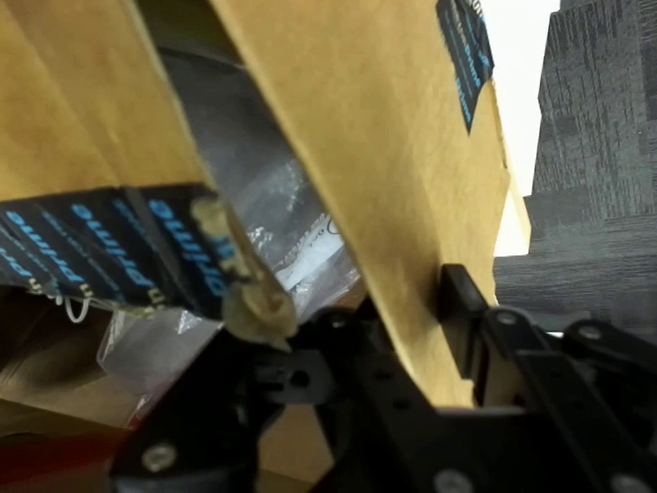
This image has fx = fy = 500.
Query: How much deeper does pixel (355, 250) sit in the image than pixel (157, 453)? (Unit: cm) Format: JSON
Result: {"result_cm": 4.9}
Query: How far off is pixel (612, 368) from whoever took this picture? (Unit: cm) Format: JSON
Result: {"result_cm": 10.0}
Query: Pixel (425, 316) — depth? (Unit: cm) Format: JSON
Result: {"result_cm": 16.7}
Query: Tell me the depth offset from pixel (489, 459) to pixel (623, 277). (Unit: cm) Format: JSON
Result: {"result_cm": 151.5}
